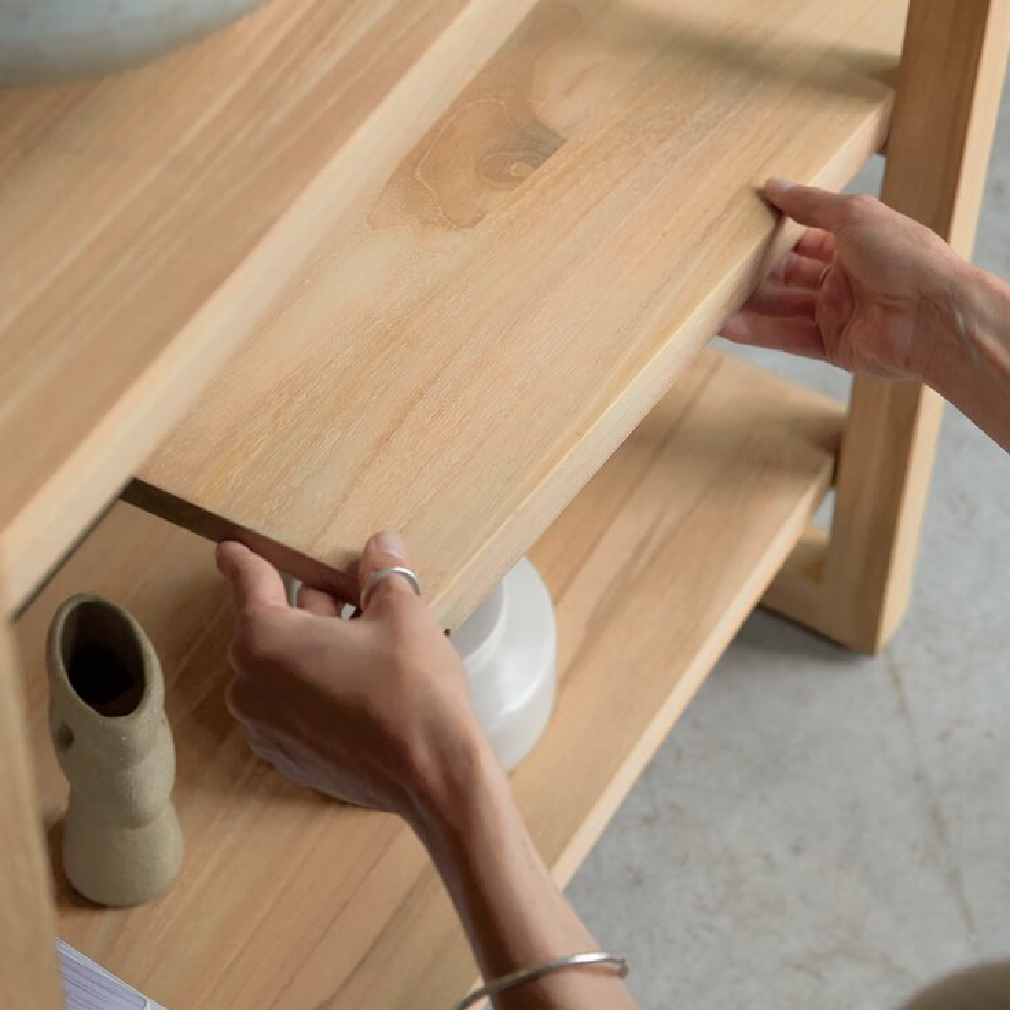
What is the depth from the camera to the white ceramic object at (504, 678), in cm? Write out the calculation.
Edges: (526, 559), (509, 772)
Actual size across the view ≈ 14.0 cm
Apparent size = sqrt((526 - 509)^2 + (772 - 559)^2) = 214 px
Focal length ≈ 2100 px
Distance = focal length * actual size / apparent size = 2100 * 14.0 / 214 = 137.4 cm
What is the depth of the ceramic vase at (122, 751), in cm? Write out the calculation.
Edges: (98, 595), (127, 908)
Actual size across the view ≈ 16.4 cm
Apparent size = sqrt((127 - 98)^2 + (908 - 595)^2) = 314 px
Distance = focal length * actual size / apparent size = 2100 * 16.4 / 314 = 109.7 cm
